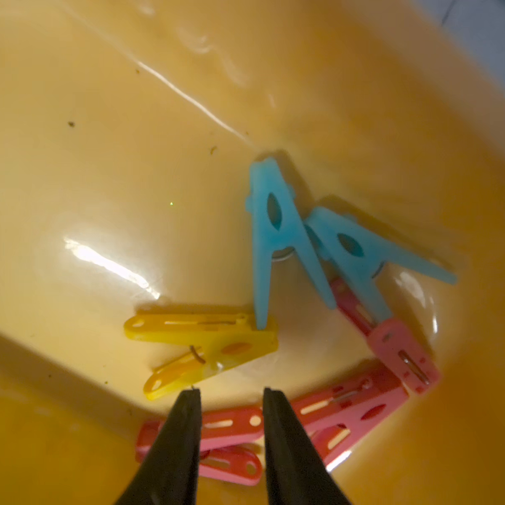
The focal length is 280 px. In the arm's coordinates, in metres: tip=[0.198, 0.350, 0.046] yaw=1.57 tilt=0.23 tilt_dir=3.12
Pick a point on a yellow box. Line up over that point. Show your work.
Yellow box: pixel (5, 175)
Where the gripper would land: (232, 378)
Offset right in the image ~ -0.080 m
Offset up in the image ~ 0.071 m
Image right, in the arm's axes = (cos(yaw), sin(yaw)) = (cos(1.57), sin(1.57)) = (0.001, 1.000)
Image up, in the arm's axes = (-sin(yaw), cos(yaw)) = (-1.000, 0.001)
Move = offset right * image right + offset up * image up = -0.080 * (0.001, 1.000) + 0.071 * (-1.000, 0.001) = (-0.071, -0.080) m
Target = tip + move = (0.198, 0.350) + (-0.071, -0.080) = (0.127, 0.270) m
Distance to move = sqrt((-0.071)**2 + (-0.080)**2) = 0.107 m
Already lined up (within 0.02 m)? 0.107 >= 0.02, so no
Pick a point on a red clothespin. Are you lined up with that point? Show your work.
Red clothespin: pixel (233, 427)
Where the gripper would land: (232, 378)
Offset right in the image ~ 0.001 m
Offset up in the image ~ -0.027 m
Image right, in the arm's axes = (cos(yaw), sin(yaw)) = (cos(1.57), sin(1.57)) = (0.001, 1.000)
Image up, in the arm's axes = (-sin(yaw), cos(yaw)) = (-1.000, 0.001)
Move = offset right * image right + offset up * image up = 0.001 * (0.001, 1.000) + (-0.027) * (-1.000, 0.001) = (0.027, 0.001) m
Target = tip + move = (0.198, 0.350) + (0.027, 0.001) = (0.225, 0.351) m
Distance to move = sqrt(0.027**2 + 0.001**2) = 0.027 m
Lined up (within 0.02 m)? 0.027 >= 0.02, so no
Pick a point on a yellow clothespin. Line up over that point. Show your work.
Yellow clothespin: pixel (206, 345)
Where the gripper would land: (232, 378)
Offset right in the image ~ -0.010 m
Offset up in the image ~ 0.014 m
Image right, in the arm's axes = (cos(yaw), sin(yaw)) = (cos(1.57), sin(1.57)) = (0.001, 1.000)
Image up, in the arm's axes = (-sin(yaw), cos(yaw)) = (-1.000, 0.001)
Move = offset right * image right + offset up * image up = -0.010 * (0.001, 1.000) + 0.014 * (-1.000, 0.001) = (-0.014, -0.010) m
Target = tip + move = (0.198, 0.350) + (-0.014, -0.010) = (0.184, 0.340) m
Distance to move = sqrt((-0.014)**2 + (-0.010)**2) = 0.017 m
Already lined up (within 0.02 m)? 0.017 < 0.02, so yes
